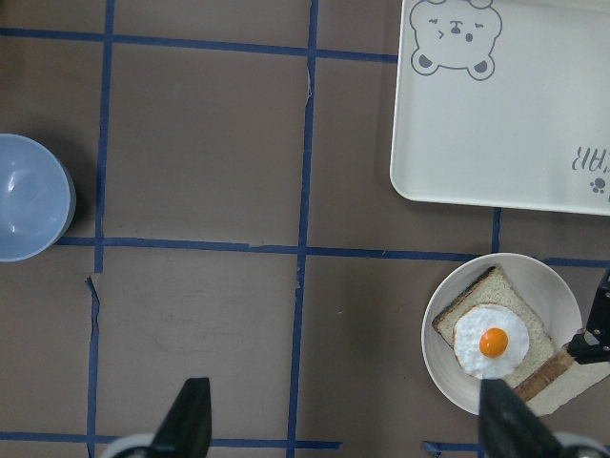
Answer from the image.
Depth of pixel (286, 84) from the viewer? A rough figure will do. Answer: Around 53 cm.
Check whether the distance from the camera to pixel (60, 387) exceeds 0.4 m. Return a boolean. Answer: True
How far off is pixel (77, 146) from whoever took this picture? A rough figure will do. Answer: Around 52 cm.
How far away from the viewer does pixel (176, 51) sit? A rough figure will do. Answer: Around 53 cm.
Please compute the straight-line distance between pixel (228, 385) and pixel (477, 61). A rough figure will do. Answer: Around 50 cm.
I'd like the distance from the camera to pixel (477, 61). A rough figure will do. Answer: Around 54 cm.
